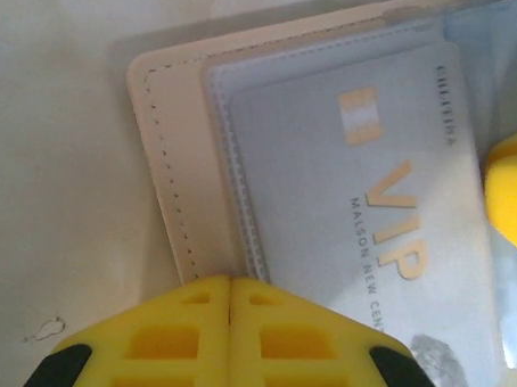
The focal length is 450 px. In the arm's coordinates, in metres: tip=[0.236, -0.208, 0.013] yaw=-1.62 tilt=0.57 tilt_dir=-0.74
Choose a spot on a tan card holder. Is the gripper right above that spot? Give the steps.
Tan card holder: pixel (167, 157)
Going straight down, the gripper lands at: (224, 294)
Error right in the picture ≈ -0.014 m
Error up in the picture ≈ 0.030 m
Picture right, in the arm's axes = (cos(yaw), sin(yaw)) = (cos(-1.62), sin(-1.62)) = (-0.049, -0.999)
Picture up, in the arm's axes = (-sin(yaw), cos(yaw)) = (0.999, -0.049)
Move = error right × picture right + error up × picture up = -0.014 × (-0.049, -0.999) + 0.030 × (0.999, -0.049) = (0.031, 0.013) m
New position = tip + move = (0.236, -0.208) + (0.031, 0.013) = (0.267, -0.195) m
Distance to move = √(0.031² + 0.013²) = 0.034 m
Lined up (within 0.02 m)? 0.034 ≥ 0.02, so no
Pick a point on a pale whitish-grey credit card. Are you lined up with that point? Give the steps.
Pale whitish-grey credit card: pixel (359, 189)
Going straight down, the gripper lands at: (224, 294)
Error right in the picture ≈ 0.026 m
Error up in the picture ≈ 0.023 m
Picture right, in the arm's axes = (cos(yaw), sin(yaw)) = (cos(-1.62), sin(-1.62)) = (-0.049, -0.999)
Picture up, in the arm's axes = (-sin(yaw), cos(yaw)) = (0.999, -0.049)
Move = error right × picture right + error up × picture up = 0.026 × (-0.049, -0.999) + 0.023 × (0.999, -0.049) = (0.022, -0.027) m
New position = tip + move = (0.236, -0.208) + (0.022, -0.027) = (0.258, -0.235) m
Distance to move = √(0.022² + (-0.027)²) = 0.035 m
Lined up (within 0.02 m)? 0.035 ≥ 0.02, so no
